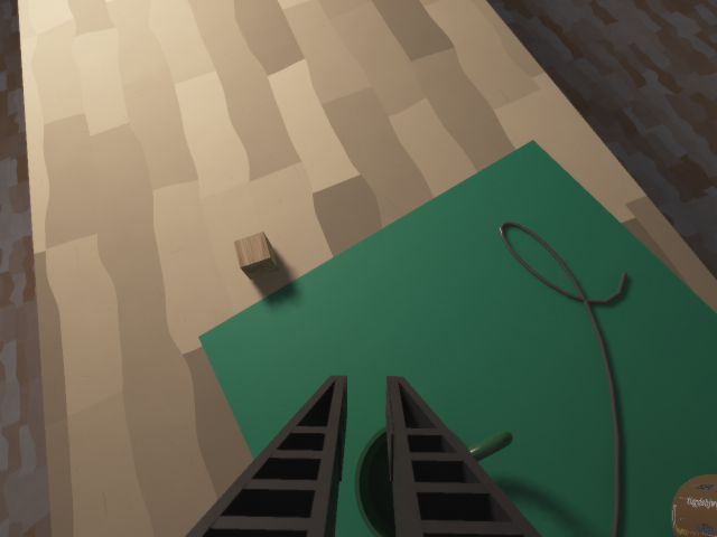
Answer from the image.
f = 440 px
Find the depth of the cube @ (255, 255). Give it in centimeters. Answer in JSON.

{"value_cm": 42.5}

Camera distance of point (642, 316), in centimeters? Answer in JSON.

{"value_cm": 39.3}

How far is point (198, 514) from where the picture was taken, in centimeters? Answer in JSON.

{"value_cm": 36.5}

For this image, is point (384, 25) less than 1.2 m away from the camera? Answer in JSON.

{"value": true}

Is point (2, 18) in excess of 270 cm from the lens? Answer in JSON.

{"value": false}

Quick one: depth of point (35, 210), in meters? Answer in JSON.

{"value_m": 0.515}

